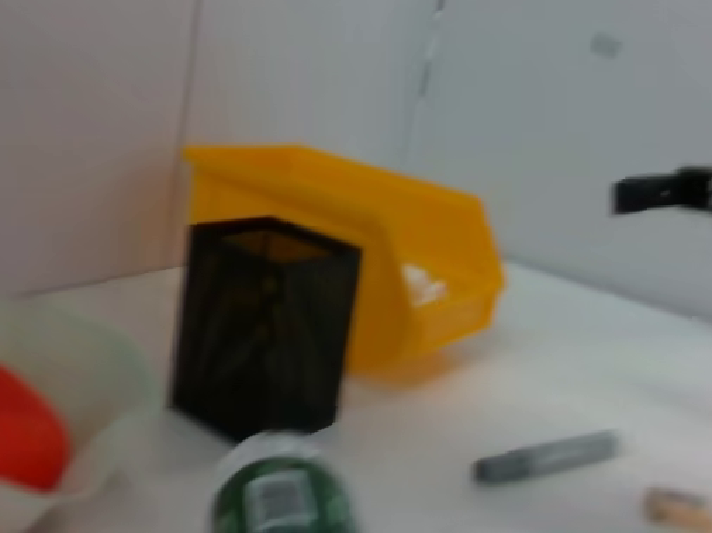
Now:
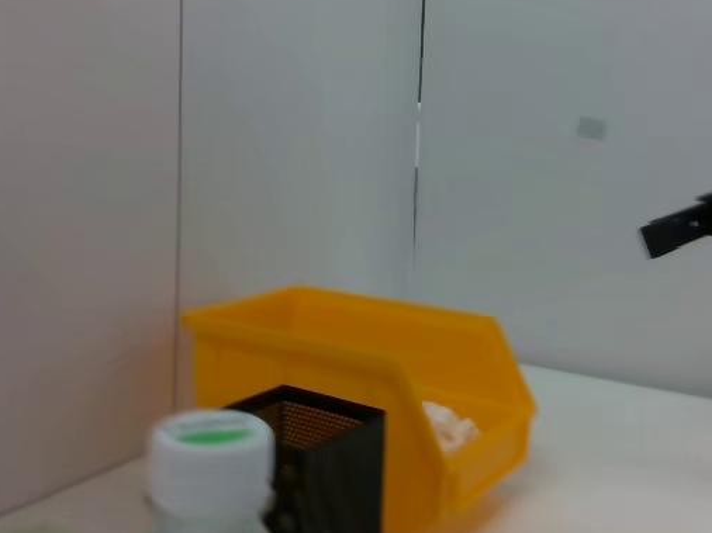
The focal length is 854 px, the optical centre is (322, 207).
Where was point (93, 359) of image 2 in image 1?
[95, 178]
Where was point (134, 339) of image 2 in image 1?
[136, 167]
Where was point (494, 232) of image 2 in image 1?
[498, 126]
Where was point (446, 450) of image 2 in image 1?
[416, 303]
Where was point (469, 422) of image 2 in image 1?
[441, 284]
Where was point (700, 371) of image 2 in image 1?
[671, 283]
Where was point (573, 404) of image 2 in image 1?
[544, 294]
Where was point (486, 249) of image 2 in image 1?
[487, 142]
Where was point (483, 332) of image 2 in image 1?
[468, 205]
